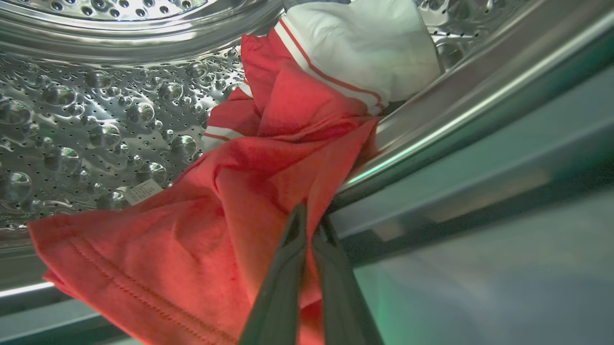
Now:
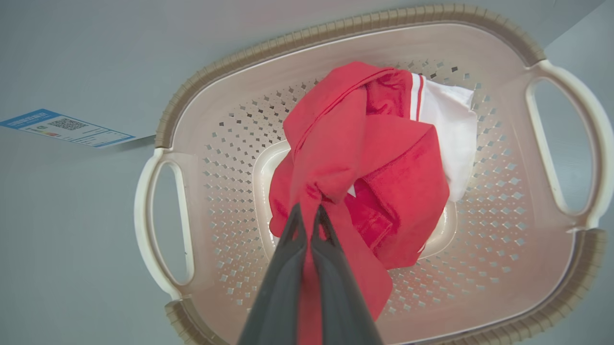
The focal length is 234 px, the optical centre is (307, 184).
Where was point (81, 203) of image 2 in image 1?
out of view
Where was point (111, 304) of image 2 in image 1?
out of view
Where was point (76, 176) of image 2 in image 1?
out of view
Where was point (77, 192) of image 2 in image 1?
out of view
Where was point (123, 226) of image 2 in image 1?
out of view
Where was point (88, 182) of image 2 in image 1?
out of view
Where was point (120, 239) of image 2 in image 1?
out of view
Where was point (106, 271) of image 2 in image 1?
out of view
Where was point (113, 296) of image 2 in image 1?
out of view
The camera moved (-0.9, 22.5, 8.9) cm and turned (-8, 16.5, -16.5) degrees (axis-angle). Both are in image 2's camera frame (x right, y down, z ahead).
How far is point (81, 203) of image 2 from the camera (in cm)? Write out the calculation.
In image 1: out of view, so can't triangulate
Depth: about 28.7 cm
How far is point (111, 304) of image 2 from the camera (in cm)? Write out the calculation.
In image 1: out of view, so can't triangulate
Depth: about 28.6 cm
